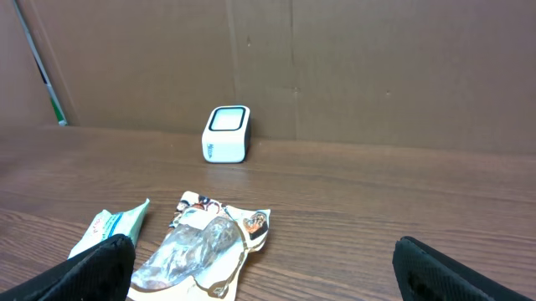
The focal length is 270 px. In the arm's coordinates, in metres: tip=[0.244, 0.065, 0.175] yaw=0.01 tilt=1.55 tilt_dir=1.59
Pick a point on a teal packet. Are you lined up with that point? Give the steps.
Teal packet: pixel (121, 222)
Where the gripper would land, going straight down: below the image
Error right in the image ≈ -0.210 m
Error up in the image ≈ 0.215 m
Image right, in the arm's axes = (cos(yaw), sin(yaw)) = (cos(0.01), sin(0.01)) = (1.000, 0.010)
Image up, in the arm's axes = (-sin(yaw), cos(yaw)) = (-0.010, 1.000)
Move = error right × image right + error up × image up = -0.210 × (1.000, 0.010) + 0.215 × (-0.010, 1.000) = (-0.212, 0.213) m
Target = tip + move = (0.244, 0.065) + (-0.212, 0.213) = (0.032, 0.278) m
Distance to move = √((-0.212)² + 0.213²) = 0.301 m
Lined up (within 0.02 m)? 0.301 ≥ 0.02, so no
